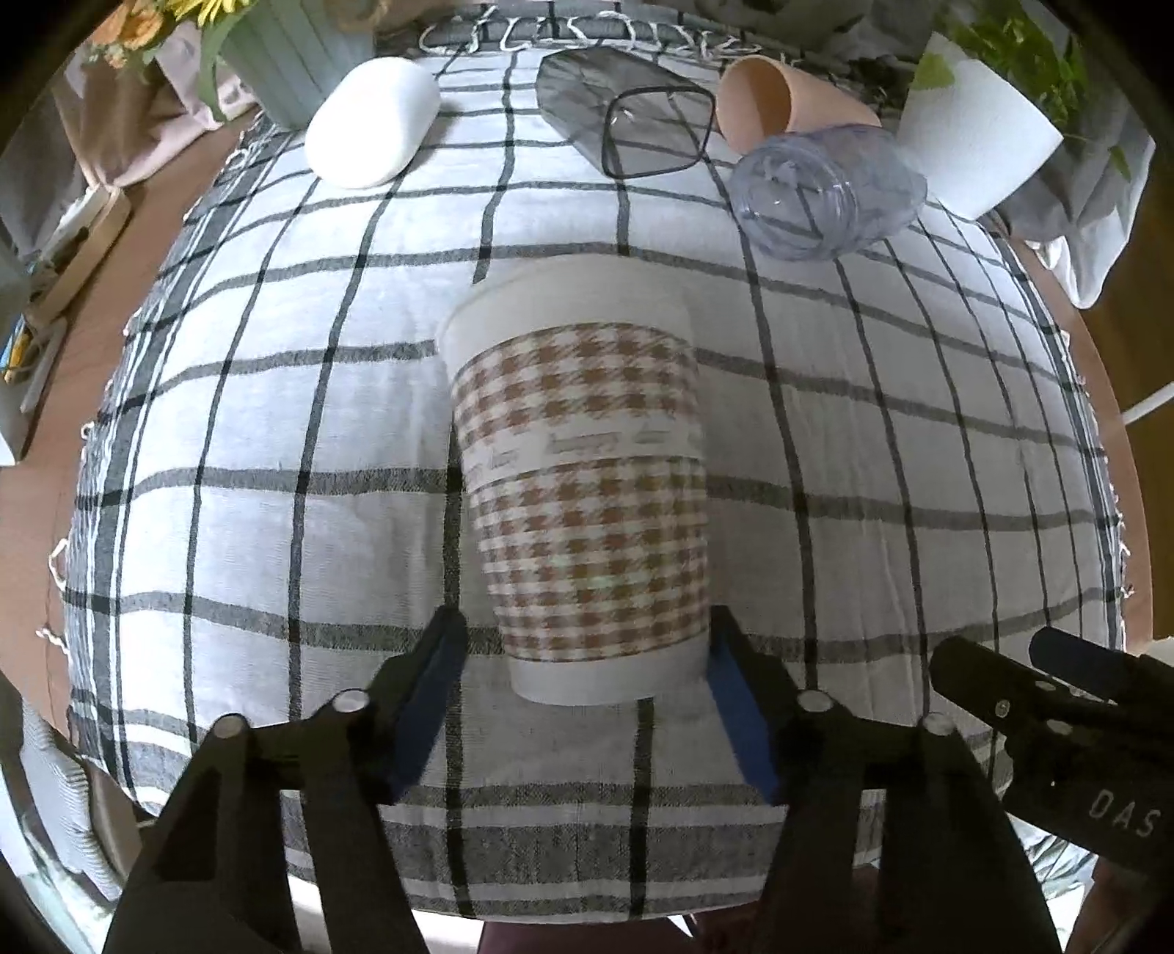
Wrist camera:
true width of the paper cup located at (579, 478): 55 mm
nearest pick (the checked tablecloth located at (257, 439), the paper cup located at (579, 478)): the paper cup
